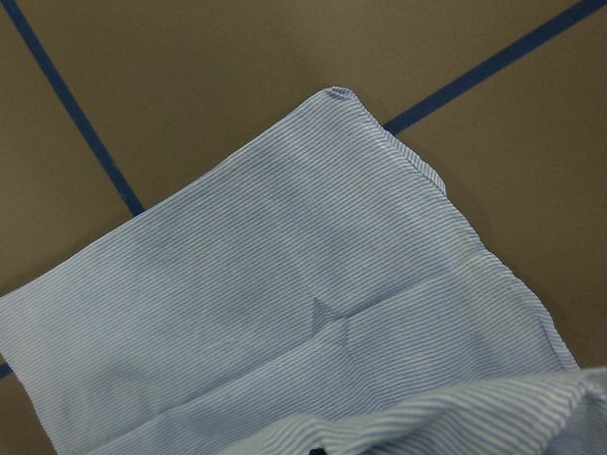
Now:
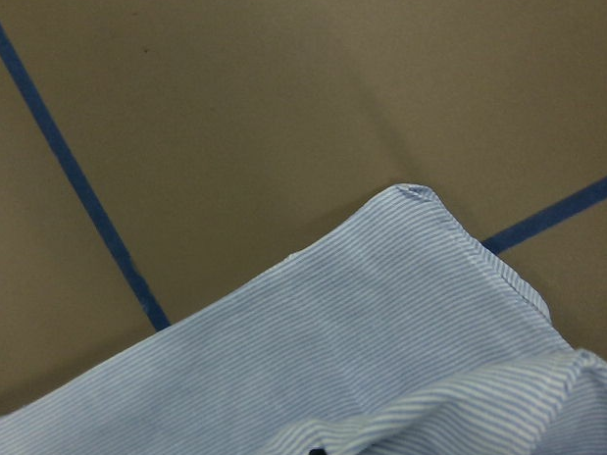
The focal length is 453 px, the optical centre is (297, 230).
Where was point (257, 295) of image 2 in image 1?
[216, 182]
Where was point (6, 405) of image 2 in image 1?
[20, 280]
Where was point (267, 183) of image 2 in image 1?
[222, 90]
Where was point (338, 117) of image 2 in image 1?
[279, 32]
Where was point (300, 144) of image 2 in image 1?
[248, 56]
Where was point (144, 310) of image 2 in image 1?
[127, 197]
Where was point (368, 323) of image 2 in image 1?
[302, 200]
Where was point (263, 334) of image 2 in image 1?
[221, 214]
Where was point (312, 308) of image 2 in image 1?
[259, 190]
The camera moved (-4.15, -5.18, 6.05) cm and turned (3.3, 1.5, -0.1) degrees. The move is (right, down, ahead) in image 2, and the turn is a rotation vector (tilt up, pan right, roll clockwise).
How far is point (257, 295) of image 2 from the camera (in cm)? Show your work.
Same point in image 1: (216, 182)
Lens distortion: small
With the camera's turn undone = (216, 182) rotated by (-3.3, -1.5, 0.1) degrees = (204, 208)
Shift in y = 208 − 295 = -87 px
Pixels from centre = 208 − 230 = -22 px
Depth = (focal length × move down − pixels from centre × move ahead) ÷ shift = (453 × (-5.18) − (-22) × 6.05) ÷ (-87) = (-2346.54 − (-133.1)) ÷ (-87) = -2213.44 ÷ (-87) = 25.4 cm
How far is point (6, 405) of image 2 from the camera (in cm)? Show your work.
Same point in image 1: (20, 280)
Lens distortion: small
With the camera's turn undone = (20, 280) rotated by (-3.3, -1.5, 0.1) degrees = (1, 307)
Shift in y = 307 − 405 = -98 px
Pixels from centre = 307 − 230 = 77 px
Depth = (focal length × move down − pixels from centre × move ahead) ÷ shift = (453 × (-5.18) − 77 × 6.05) ÷ (-98) = (-2346.54 − 465.85) ÷ (-98) = -2812.39 ÷ (-98) = 28.7 cm
